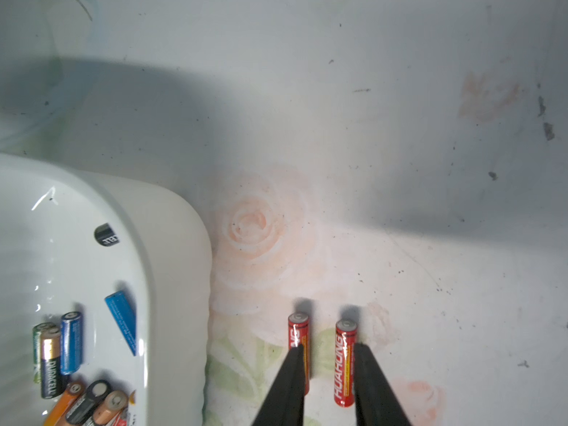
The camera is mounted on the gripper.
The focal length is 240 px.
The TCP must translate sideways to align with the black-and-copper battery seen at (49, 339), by 20 cm to the left.
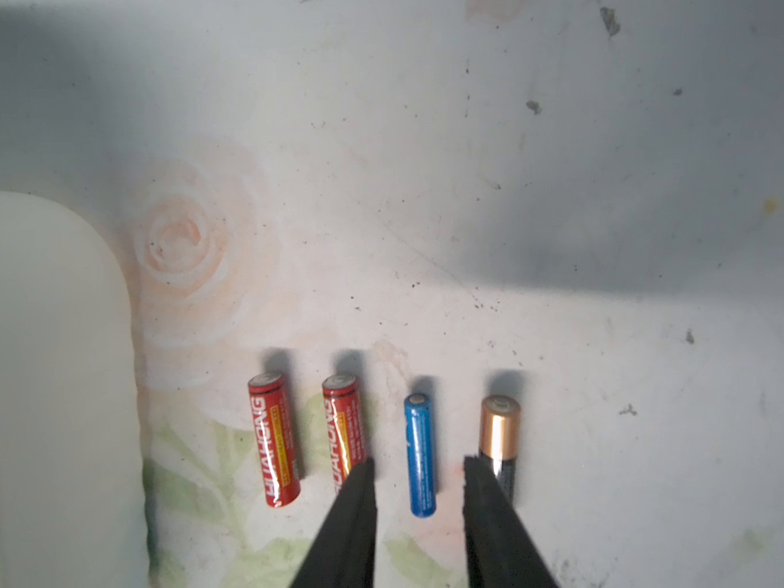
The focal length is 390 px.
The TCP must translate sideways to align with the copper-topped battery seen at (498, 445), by 3 cm to the right.
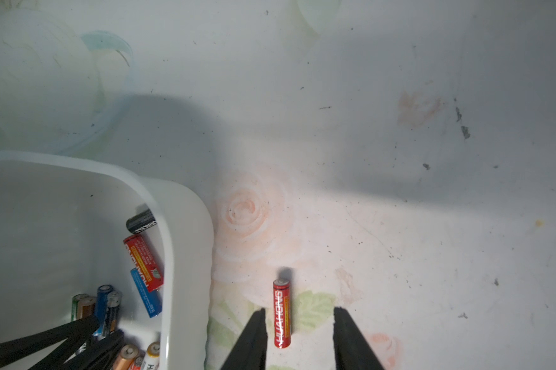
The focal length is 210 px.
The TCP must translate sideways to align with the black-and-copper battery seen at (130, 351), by 15 cm to the left.
